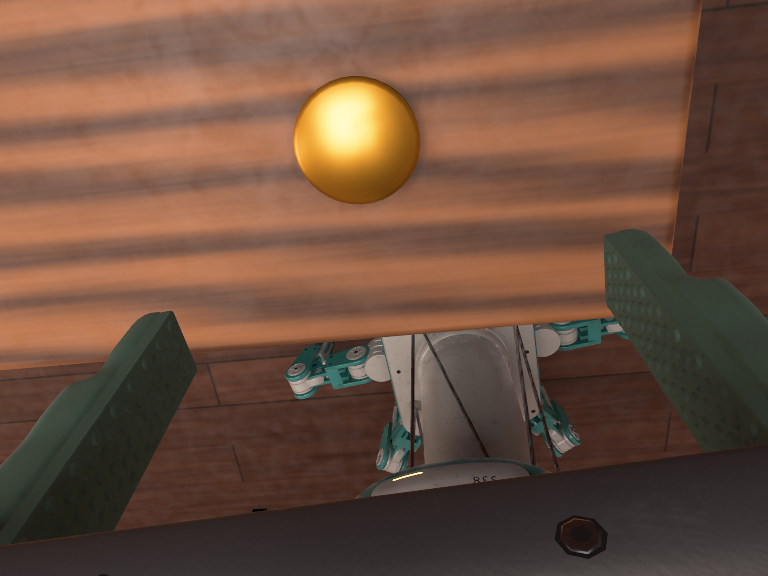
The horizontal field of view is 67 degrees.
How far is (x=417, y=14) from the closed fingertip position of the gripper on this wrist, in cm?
33.5

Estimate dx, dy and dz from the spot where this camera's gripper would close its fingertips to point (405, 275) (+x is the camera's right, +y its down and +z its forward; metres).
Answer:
(0.018, -0.016, 0.363)

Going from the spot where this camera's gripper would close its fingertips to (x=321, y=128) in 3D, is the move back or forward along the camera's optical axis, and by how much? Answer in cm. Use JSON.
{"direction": "forward", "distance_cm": 29.7}

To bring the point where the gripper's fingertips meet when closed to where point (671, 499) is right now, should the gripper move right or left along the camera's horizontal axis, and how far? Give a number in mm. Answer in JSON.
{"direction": "right", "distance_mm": 27}

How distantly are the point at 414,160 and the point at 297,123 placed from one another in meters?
0.095

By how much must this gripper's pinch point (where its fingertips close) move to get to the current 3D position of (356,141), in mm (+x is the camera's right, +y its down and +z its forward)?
(-22, -119, 301)

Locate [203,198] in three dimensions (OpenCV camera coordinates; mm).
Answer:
(-151, -75, 487)

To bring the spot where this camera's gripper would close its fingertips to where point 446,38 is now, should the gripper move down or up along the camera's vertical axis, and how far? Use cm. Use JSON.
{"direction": "up", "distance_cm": 18.7}

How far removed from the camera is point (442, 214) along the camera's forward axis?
48.8 cm

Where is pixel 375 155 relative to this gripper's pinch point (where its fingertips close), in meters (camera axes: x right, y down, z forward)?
(-0.007, -0.109, 0.306)

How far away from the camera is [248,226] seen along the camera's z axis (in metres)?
0.497

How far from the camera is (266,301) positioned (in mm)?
531

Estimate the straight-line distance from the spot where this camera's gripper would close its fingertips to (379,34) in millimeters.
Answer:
332

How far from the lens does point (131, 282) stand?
1.721 feet

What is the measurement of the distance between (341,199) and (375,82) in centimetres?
9.5

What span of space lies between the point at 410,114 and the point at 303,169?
95 mm

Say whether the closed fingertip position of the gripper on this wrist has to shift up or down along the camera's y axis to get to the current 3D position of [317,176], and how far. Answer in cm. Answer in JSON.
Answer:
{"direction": "up", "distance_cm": 9.4}

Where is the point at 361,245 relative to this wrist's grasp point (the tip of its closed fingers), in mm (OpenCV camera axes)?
(-20, -41, 350)

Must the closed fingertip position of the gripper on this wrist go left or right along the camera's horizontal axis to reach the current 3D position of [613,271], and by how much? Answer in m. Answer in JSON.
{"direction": "right", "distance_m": 0.053}

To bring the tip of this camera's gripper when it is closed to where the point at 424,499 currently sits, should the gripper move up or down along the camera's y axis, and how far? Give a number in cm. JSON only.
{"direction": "down", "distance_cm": 1.8}
